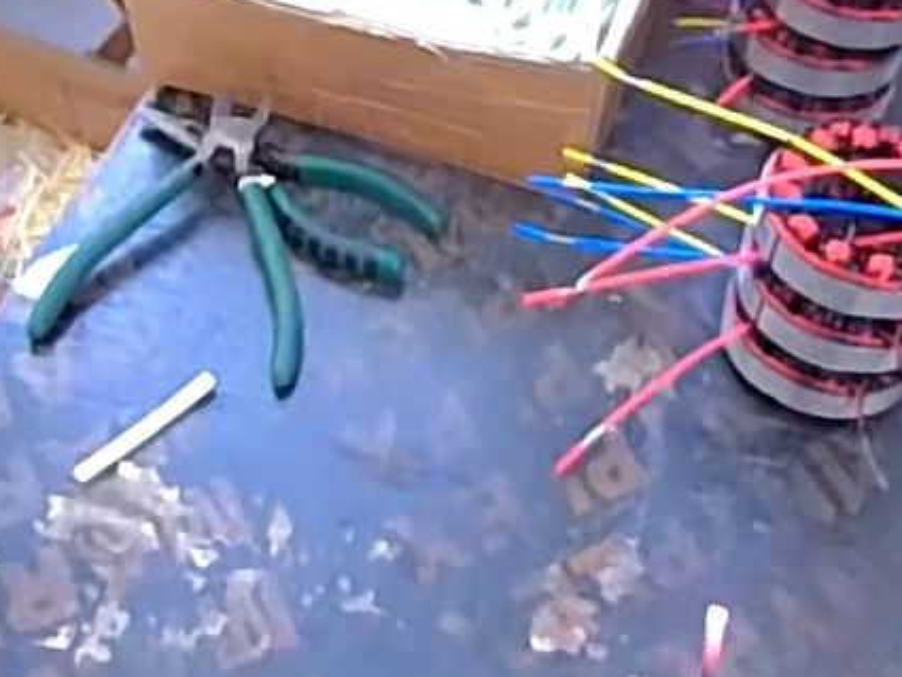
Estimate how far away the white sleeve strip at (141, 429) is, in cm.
55.2
